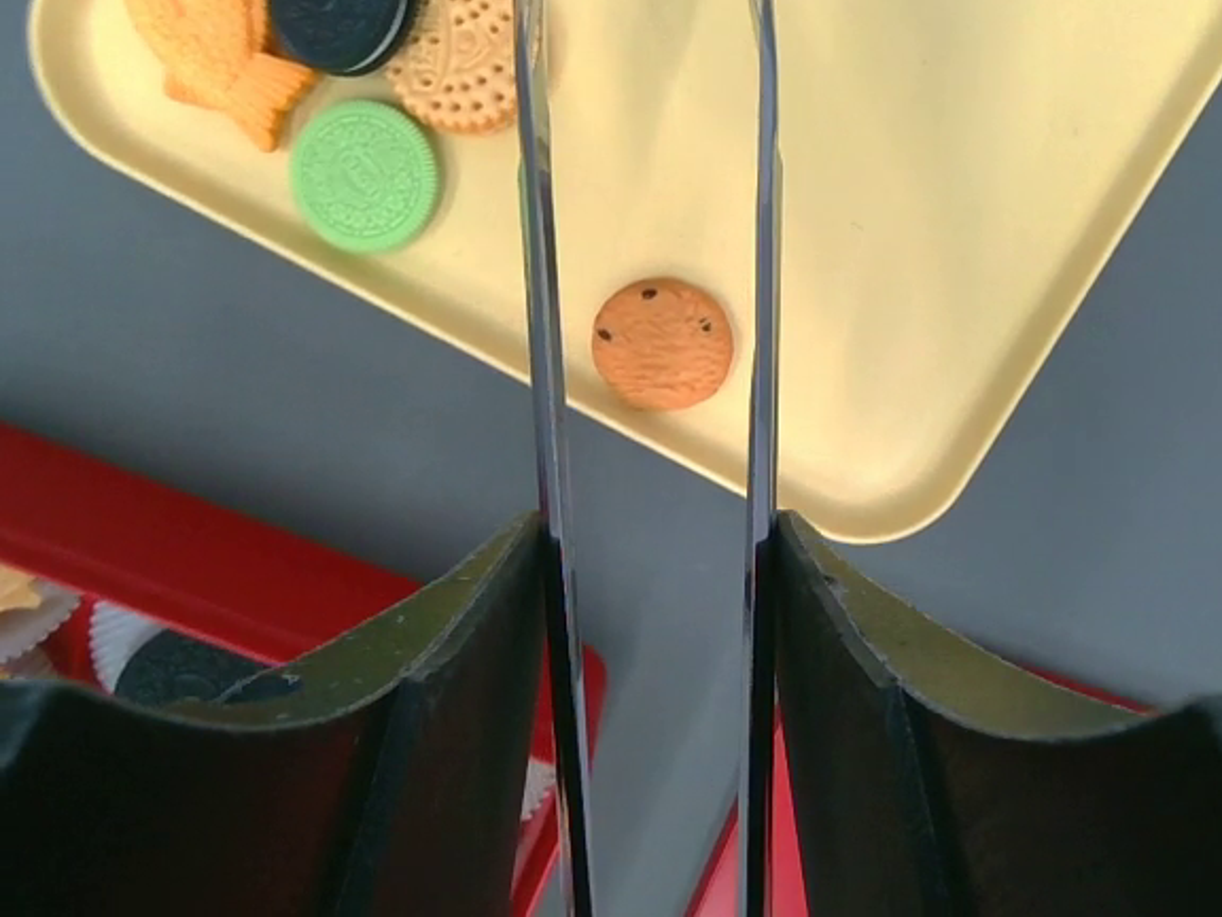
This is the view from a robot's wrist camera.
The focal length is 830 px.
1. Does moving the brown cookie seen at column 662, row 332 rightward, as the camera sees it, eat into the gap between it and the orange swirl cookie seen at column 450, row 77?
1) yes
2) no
2
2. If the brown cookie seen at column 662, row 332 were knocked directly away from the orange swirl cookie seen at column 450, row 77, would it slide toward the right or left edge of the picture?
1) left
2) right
2
